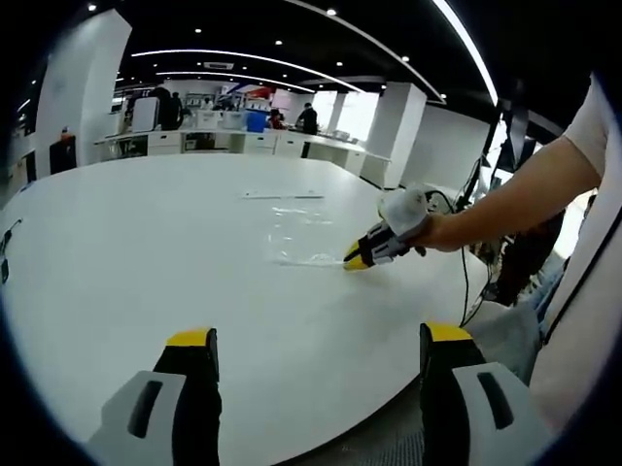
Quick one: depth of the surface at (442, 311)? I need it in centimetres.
34.5 centimetres.

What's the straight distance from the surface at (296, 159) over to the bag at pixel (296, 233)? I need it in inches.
32.4 inches.

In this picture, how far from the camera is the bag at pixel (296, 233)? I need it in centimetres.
47.0 centimetres.

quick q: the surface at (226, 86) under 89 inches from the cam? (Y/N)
N.

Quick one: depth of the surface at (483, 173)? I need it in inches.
27.0 inches.

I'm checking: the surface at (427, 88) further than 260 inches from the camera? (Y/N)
N.

